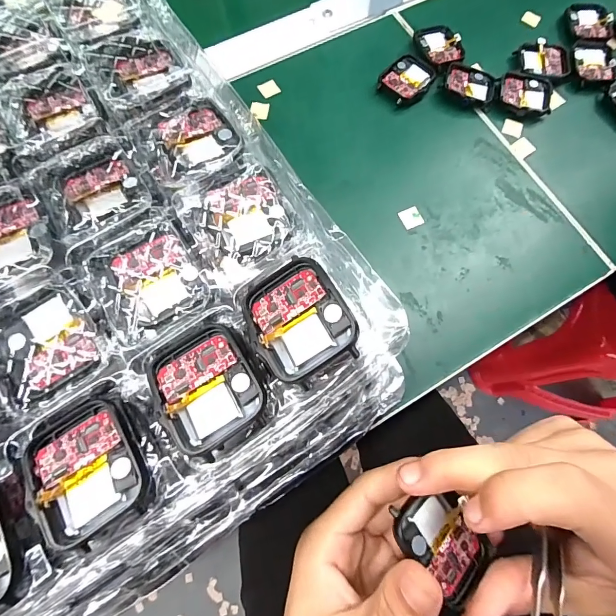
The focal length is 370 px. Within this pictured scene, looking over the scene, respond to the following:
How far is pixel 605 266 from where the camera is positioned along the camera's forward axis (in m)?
0.265

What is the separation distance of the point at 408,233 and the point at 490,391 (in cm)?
81.8

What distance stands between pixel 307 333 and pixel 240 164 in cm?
9.1

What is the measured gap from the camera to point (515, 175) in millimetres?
283

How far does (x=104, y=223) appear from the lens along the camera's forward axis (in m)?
0.173

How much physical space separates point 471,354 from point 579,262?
0.373 ft

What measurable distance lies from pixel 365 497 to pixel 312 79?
0.320 m

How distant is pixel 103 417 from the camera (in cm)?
15.5

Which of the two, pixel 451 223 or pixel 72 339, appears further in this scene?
pixel 451 223

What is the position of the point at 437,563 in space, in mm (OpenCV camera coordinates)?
(58, 112, 171)

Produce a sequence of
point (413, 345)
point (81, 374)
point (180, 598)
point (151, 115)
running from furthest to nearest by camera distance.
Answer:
point (180, 598) → point (413, 345) → point (151, 115) → point (81, 374)

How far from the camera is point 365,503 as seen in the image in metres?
0.198

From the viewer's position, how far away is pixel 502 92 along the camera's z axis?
295 mm

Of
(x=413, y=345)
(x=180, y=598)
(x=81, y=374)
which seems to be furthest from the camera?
(x=180, y=598)

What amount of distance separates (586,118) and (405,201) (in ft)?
0.618

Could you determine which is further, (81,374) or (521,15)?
(521,15)

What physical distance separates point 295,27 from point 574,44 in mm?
252

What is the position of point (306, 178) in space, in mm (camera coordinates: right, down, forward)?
(0, -103, 285)

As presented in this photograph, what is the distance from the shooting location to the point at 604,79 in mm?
294

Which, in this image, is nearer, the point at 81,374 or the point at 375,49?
the point at 81,374

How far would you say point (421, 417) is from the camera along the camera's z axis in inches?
21.02

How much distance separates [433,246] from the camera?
27.3 cm

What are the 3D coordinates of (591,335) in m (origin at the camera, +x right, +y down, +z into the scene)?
(0.491, 0.045, 0.625)
